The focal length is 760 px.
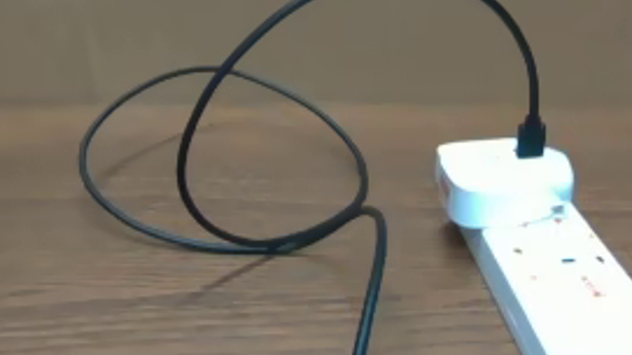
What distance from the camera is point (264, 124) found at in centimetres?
59.4

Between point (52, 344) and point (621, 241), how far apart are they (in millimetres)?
323

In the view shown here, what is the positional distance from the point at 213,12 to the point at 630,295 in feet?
1.218

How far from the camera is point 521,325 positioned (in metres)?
0.371

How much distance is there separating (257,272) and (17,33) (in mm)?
324

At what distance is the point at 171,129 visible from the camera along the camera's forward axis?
1.917 ft

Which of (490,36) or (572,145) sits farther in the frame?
(490,36)

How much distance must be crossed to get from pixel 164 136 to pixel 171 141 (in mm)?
11

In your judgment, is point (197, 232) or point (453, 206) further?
point (197, 232)

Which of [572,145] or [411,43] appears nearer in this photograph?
[572,145]

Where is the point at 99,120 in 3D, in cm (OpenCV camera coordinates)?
(-16.8, -4.4, 57.4)

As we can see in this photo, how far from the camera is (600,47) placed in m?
0.611

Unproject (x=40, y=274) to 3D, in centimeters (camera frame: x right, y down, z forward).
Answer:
(-15.6, 5.5, 42.2)

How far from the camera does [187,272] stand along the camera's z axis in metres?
0.426

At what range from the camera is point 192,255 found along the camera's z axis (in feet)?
1.442

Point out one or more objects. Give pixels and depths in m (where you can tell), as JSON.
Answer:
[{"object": "cable", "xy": [355, 346]}, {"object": "socket", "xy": [565, 276], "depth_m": 0.386}]

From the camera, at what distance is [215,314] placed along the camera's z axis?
39.4 cm

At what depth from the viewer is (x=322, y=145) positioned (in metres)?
0.561
